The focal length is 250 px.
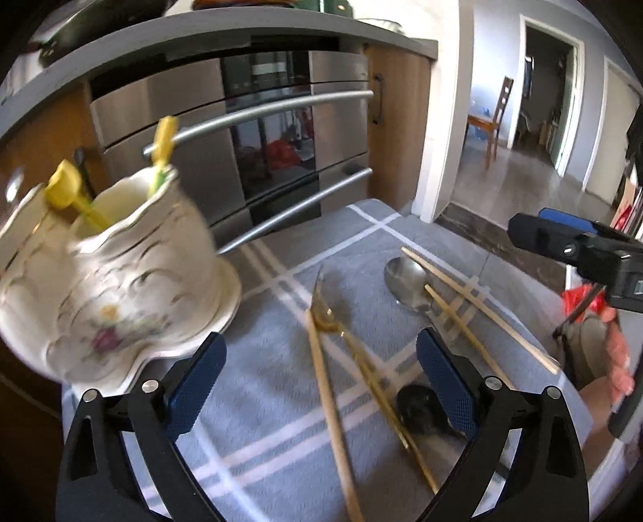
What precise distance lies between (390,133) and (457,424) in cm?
79.4

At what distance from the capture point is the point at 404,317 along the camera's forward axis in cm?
18.2

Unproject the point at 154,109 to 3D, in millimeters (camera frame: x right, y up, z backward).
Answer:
(-233, 217, -234)

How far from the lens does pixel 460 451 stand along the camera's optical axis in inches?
4.12

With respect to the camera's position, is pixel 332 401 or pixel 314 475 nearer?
pixel 314 475

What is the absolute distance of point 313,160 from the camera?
1.710 ft

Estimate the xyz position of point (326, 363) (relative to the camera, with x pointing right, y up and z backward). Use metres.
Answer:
(0.003, -0.067, -0.160)

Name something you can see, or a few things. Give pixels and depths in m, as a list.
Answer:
- black spoon [418,406]: 0.123 m
- white double ceramic holder [117,281]: 0.092 m
- gold fork [328,317]: 0.184 m
- steel spoon [406,279]: 0.190 m
- grey checked cloth [281,422]: 0.131 m

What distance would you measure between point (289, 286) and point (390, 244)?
108 mm

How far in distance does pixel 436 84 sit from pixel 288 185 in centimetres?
76.0

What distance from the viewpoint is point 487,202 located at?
1258mm

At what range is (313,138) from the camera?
0.485 m

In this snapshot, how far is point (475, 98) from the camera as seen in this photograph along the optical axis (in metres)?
2.217

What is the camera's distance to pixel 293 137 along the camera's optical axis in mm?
449

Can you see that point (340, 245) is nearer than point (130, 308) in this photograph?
No

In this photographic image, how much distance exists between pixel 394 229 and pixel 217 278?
185mm

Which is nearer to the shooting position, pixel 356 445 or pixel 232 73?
pixel 356 445

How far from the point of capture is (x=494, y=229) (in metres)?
1.070
